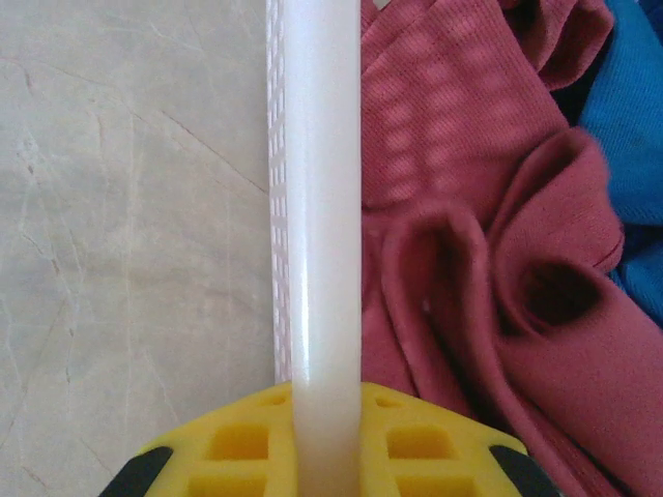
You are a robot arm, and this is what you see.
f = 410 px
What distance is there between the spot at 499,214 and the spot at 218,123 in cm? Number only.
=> 11.9
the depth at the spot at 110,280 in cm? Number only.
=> 14.5
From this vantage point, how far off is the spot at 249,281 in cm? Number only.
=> 17.2
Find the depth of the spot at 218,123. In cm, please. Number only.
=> 15.9
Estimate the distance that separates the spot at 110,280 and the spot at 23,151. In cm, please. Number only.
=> 4.9
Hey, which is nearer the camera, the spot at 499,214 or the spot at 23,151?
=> spot at 23,151
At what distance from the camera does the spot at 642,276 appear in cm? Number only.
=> 18.8
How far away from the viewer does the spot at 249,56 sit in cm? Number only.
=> 16.3
